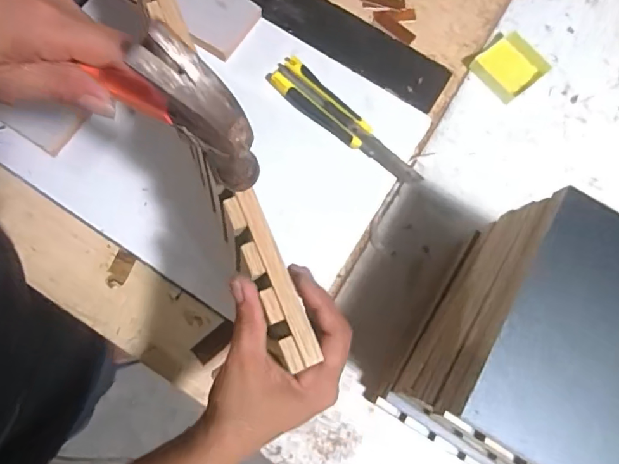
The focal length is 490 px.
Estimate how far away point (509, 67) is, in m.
0.565
